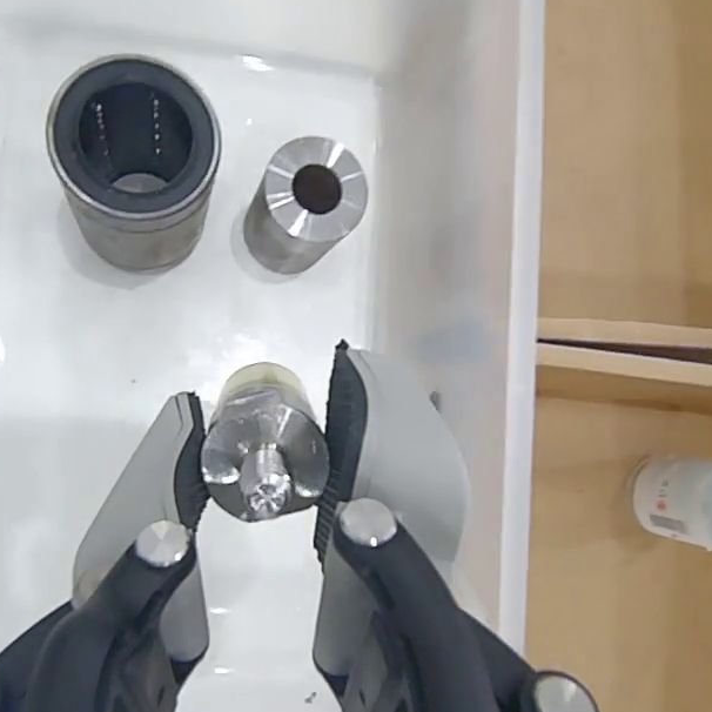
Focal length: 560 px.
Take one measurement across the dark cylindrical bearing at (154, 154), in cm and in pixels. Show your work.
Actual span ≈ 5.0 cm
Opposite edges: (66, 191), (219, 128)
Span in pixels = √((219 − 66)² + (191 − 128)²) = 165 px
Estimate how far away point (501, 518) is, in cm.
16.3
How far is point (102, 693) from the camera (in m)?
0.068
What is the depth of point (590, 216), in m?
0.276
